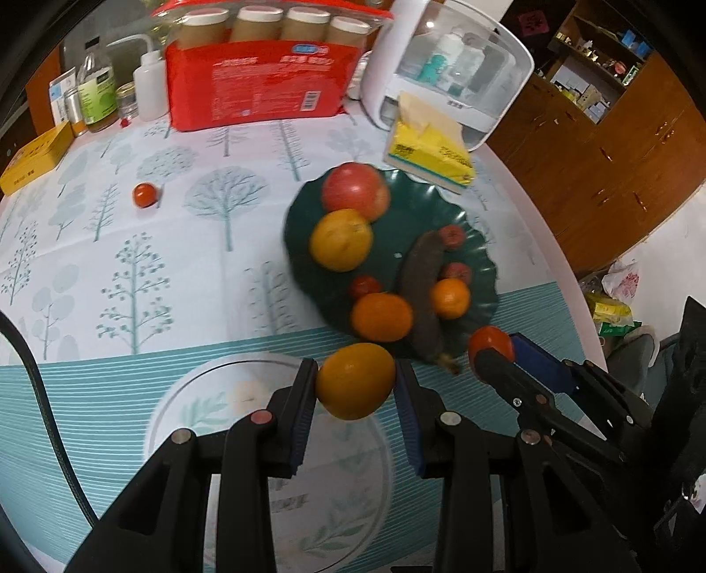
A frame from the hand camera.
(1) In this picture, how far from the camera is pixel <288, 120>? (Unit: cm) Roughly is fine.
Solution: I'd say 36 centimeters.
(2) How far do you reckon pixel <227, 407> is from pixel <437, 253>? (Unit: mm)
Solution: About 235 millimeters.
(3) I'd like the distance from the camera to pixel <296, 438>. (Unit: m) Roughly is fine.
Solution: About 0.07 meters.
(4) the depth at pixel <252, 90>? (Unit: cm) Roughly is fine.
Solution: Maybe 27 centimeters.
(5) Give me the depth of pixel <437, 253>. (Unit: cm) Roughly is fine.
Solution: Maybe 26 centimeters.
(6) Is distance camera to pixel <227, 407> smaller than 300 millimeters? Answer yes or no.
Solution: yes
